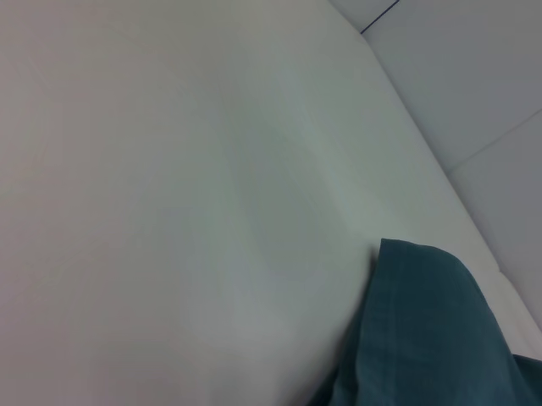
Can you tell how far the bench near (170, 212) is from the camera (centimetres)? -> 24.0
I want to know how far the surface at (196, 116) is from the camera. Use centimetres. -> 31.7
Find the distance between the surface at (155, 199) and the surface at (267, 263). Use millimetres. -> 74
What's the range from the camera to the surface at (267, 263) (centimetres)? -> 27.8
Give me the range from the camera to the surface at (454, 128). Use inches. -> 37.0
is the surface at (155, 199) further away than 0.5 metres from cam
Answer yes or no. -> no
